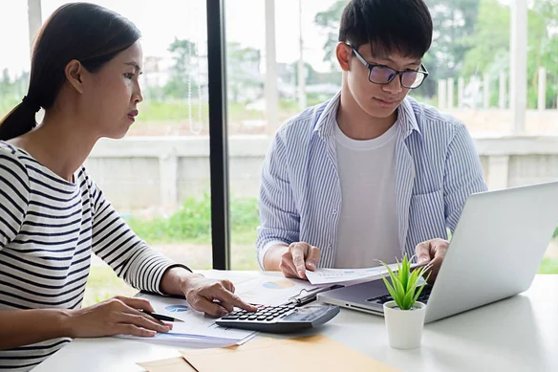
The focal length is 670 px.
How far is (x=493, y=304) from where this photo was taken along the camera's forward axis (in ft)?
4.60

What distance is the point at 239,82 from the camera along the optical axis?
8.12 ft

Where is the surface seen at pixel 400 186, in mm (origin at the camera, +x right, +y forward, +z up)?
(352, 1927, -3)

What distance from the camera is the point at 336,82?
2.47 metres

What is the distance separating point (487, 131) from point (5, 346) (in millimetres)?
1839

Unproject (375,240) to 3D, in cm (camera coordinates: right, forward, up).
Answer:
(29, 197, -16)

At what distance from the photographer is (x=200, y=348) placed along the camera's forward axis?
3.81 feet

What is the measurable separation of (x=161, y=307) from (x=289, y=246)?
43 cm

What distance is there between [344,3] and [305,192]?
82cm

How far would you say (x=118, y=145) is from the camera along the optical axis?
101 inches

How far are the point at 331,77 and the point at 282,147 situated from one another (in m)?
0.55

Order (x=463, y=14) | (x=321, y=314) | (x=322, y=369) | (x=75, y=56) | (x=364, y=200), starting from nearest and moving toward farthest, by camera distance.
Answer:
(x=322, y=369) < (x=321, y=314) < (x=75, y=56) < (x=364, y=200) < (x=463, y=14)

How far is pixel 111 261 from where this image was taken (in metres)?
1.65

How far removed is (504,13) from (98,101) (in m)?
1.55

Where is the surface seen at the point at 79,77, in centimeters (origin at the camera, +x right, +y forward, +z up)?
(-46, 155, 25)

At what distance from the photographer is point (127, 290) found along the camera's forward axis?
8.78ft

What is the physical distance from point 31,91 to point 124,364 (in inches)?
30.5

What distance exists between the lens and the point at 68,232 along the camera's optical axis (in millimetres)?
1508

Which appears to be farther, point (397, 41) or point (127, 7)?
point (127, 7)

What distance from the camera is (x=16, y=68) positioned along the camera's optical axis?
261cm

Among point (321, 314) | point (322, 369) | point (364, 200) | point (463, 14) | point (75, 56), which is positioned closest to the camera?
point (322, 369)

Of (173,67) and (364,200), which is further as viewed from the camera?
(173,67)

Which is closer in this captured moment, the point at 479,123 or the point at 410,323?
the point at 410,323
